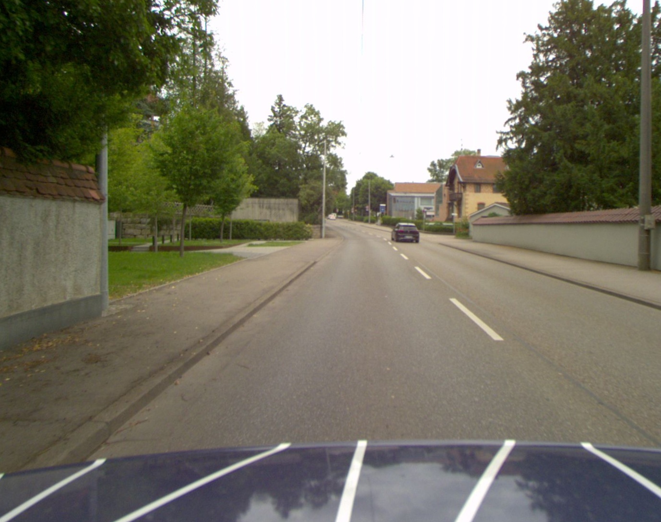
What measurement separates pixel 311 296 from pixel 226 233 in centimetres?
2553

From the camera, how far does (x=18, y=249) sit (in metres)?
5.19

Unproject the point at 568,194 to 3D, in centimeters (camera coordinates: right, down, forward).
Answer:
(1353, -375, 2340)

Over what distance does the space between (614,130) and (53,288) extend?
21.3m

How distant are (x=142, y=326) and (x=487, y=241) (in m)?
26.7

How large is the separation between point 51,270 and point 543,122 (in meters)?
22.9

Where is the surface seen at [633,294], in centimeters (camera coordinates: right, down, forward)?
(683, 75, 936)

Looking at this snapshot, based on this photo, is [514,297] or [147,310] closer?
[147,310]

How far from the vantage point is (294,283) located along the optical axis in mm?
11654

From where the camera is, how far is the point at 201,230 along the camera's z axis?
34008mm

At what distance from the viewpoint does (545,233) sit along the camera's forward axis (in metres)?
19.9

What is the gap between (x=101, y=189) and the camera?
7.06m

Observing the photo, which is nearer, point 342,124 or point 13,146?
point 13,146

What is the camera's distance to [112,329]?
6637 millimetres

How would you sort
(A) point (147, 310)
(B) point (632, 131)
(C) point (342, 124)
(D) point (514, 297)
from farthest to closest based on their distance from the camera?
1. (C) point (342, 124)
2. (B) point (632, 131)
3. (D) point (514, 297)
4. (A) point (147, 310)

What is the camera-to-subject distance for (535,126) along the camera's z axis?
81.6 ft

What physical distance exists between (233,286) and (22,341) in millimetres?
5654

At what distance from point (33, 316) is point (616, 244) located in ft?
51.9

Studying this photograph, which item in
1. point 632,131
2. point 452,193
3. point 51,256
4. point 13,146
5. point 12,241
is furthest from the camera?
point 452,193

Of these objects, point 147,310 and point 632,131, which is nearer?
point 147,310

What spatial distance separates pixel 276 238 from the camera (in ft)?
115

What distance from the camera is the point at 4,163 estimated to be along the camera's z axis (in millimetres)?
4496

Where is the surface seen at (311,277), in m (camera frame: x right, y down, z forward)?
(-0.50, 0.45, 13.12)
